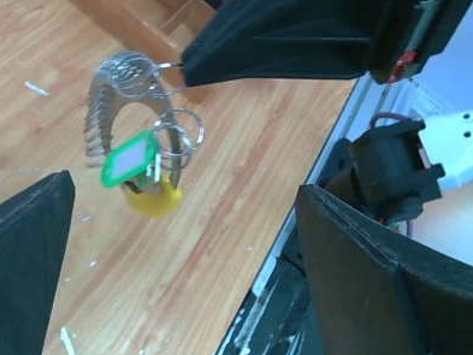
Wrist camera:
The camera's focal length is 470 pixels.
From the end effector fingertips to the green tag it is 8.2 cm.
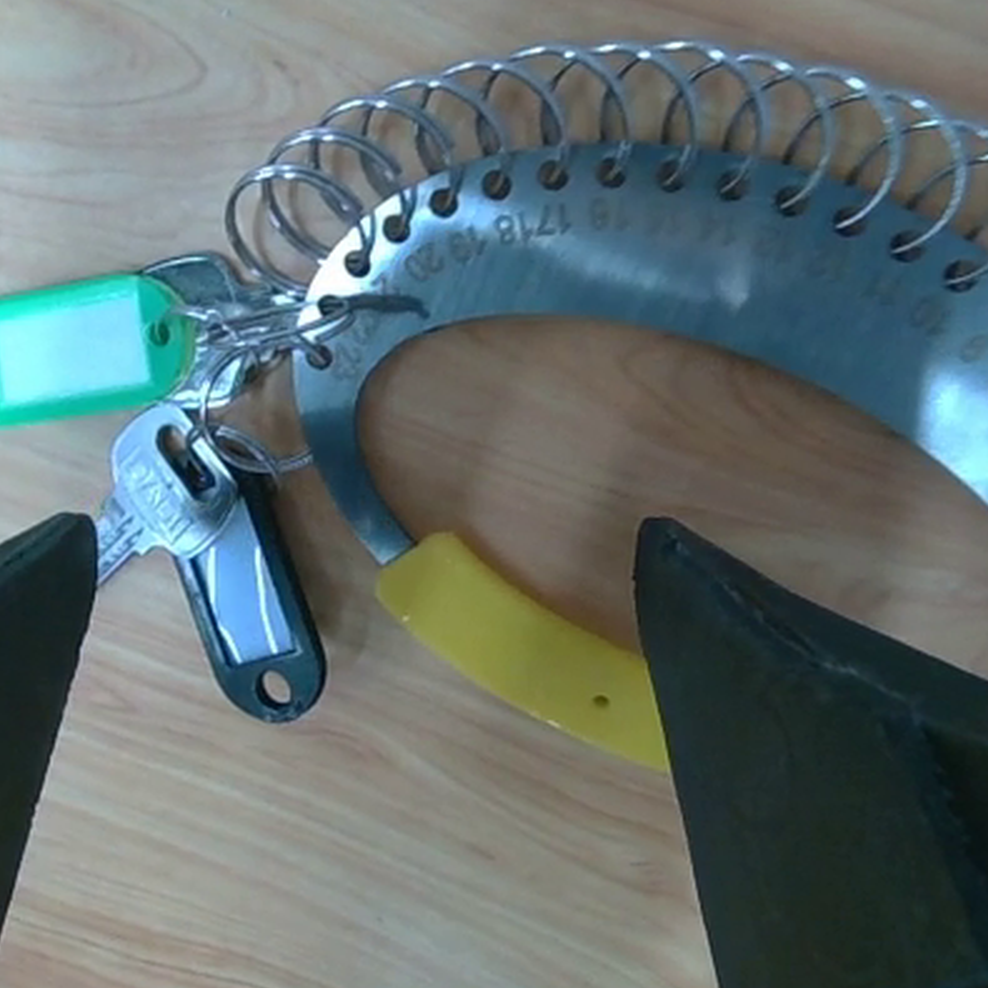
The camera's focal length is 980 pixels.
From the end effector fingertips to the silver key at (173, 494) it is 3.6 cm.
